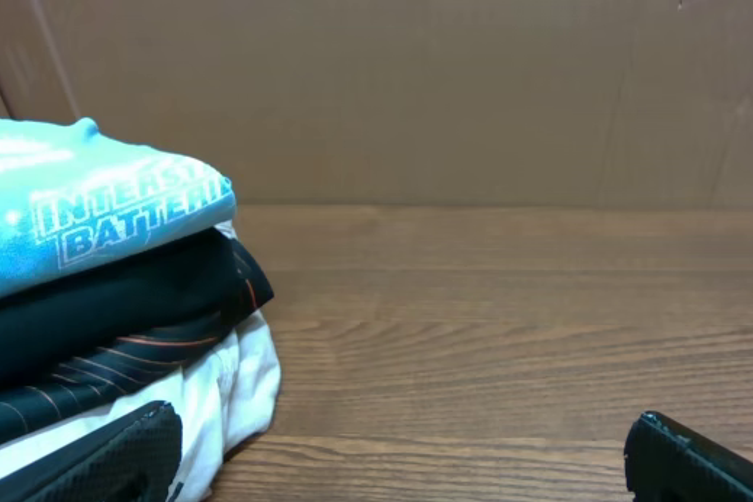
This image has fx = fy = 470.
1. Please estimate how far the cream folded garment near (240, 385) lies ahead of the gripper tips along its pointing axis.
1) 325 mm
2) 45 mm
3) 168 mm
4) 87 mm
3) 168 mm
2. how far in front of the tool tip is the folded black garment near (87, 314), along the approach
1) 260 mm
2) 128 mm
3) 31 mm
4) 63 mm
2) 128 mm
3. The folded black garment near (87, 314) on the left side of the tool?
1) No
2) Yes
2) Yes
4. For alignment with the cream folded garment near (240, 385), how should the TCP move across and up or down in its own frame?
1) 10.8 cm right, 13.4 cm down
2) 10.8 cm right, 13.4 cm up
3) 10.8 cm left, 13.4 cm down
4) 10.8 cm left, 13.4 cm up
3) 10.8 cm left, 13.4 cm down
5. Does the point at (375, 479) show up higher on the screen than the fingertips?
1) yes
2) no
2) no
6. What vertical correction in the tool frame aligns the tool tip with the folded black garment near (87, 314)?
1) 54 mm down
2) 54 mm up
1) 54 mm down
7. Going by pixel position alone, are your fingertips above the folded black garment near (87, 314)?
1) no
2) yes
1) no
